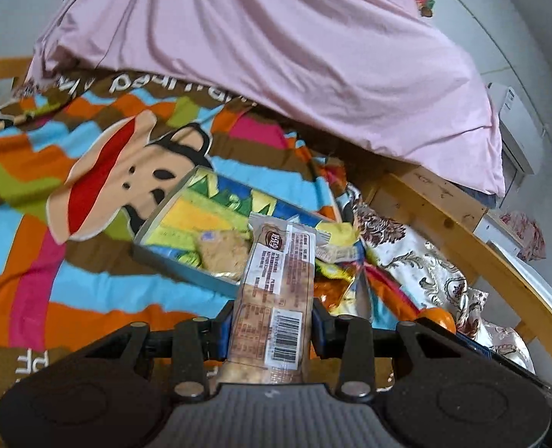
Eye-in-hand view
<question>How far into the scene is the spot at x=412, y=171, counting from the camera? Use centimetres. Digits only.</question>
<answer>75</answer>
<question>How far away does the spot at x=160, y=15 sit from the point where this was shot? Use centimetres. Digits only.</question>
<answer>61</answer>
<question>Of the spot at x=336, y=289 and the spot at x=438, y=246, which has the smaller depth?</question>
<answer>spot at x=336, y=289</answer>
<question>If I'm looking through this camera, how far away is the spot at x=262, y=126? Use centimetres. Digits only.</question>
<answer>67</answer>
<question>Give an estimate of the distance between the spot at x=336, y=289 and the spot at x=438, y=246. Use centimetres. Digits only.</question>
<answer>34</answer>
<question>Give the depth of the spot at x=450, y=247 relative to the camera. Use centimetres. Digits only.</question>
<answer>55</answer>
